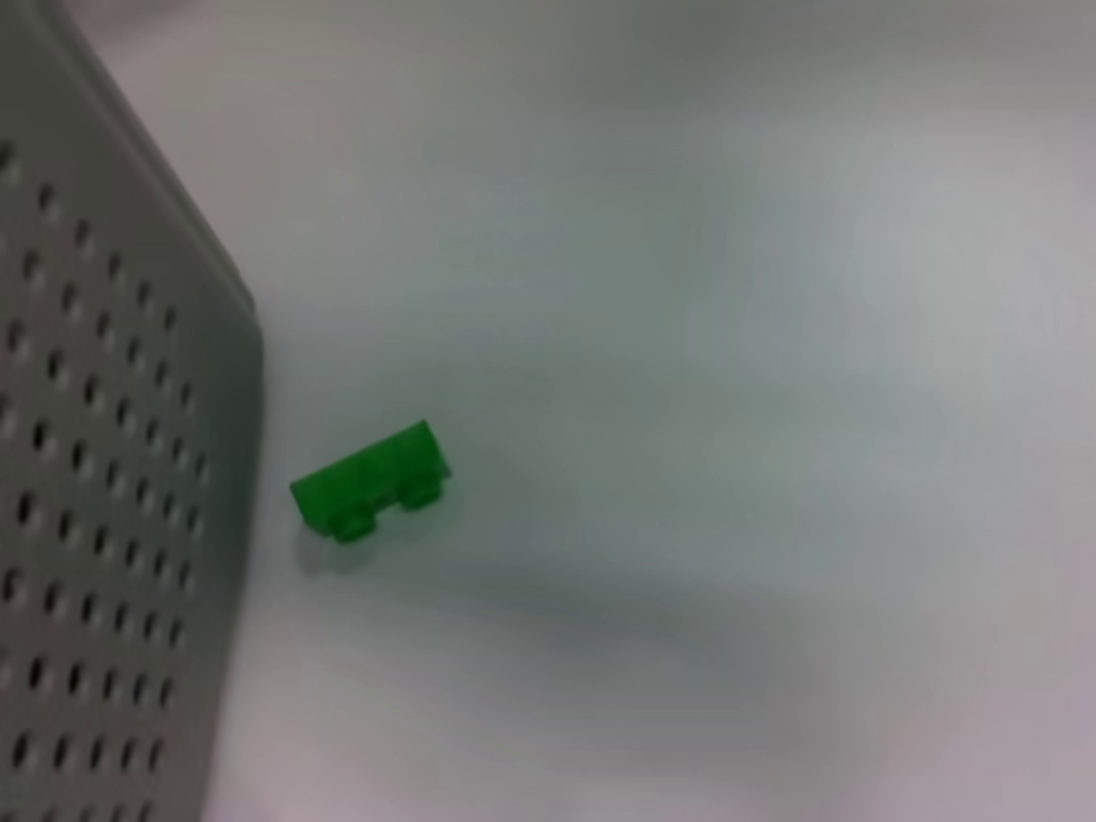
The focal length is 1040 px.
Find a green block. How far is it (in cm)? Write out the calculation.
Location: (401, 470)
Edges: (304, 520), (442, 455)
Span in the image = sqrt((442 - 304)^2 + (520 - 455)^2) = 153 px
Real span ≈ 3.1 cm
Depth = focal length * real span / span in the image = 1040 * 3.1 / 153 = 21.1 cm
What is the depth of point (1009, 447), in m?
0.220
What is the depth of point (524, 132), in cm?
25.5
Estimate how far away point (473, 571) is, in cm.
22.3
